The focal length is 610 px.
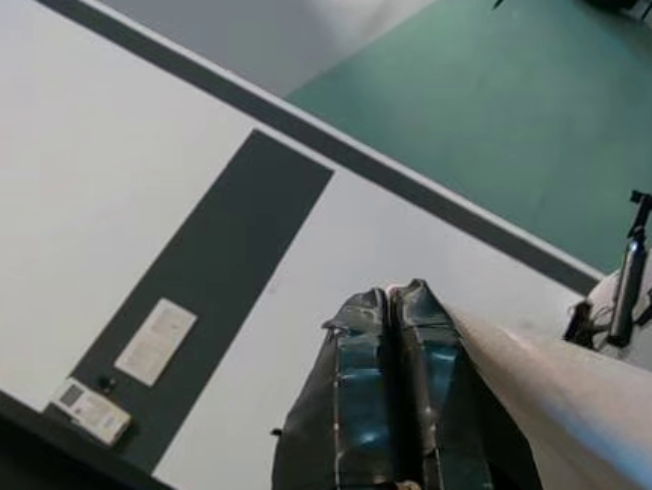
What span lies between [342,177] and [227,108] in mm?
304

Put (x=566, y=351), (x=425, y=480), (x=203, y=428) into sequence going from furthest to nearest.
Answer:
(x=203, y=428) → (x=566, y=351) → (x=425, y=480)

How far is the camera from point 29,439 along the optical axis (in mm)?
1037

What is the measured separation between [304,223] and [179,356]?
1.216 feet

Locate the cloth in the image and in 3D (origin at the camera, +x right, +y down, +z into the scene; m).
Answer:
(627,455), at (0.041, 0.029, 0.084)

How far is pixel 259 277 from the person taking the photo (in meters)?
1.200

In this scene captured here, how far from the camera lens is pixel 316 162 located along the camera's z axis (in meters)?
1.338

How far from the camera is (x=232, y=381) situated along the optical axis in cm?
110.7

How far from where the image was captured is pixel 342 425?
7.0 cm

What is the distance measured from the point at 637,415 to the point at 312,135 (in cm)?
131.7

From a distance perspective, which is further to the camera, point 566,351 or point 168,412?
point 168,412

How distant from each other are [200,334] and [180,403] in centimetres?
12.7

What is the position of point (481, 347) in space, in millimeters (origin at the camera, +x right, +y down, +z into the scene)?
(23, 15, 92)

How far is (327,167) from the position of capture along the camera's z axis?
134.0cm

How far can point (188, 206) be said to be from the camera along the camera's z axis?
1238mm

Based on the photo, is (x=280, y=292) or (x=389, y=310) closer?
(x=389, y=310)

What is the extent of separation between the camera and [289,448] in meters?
0.074

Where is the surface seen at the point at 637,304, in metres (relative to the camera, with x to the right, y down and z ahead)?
(0.556, 0.105, 1.084)
